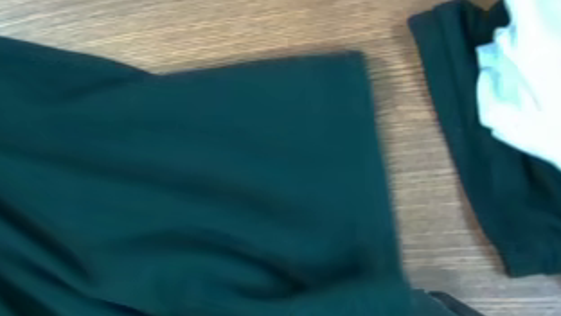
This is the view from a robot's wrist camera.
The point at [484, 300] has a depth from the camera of 32 centimeters.
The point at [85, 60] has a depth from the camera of 35 centimeters.
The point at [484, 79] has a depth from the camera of 33 centimeters.
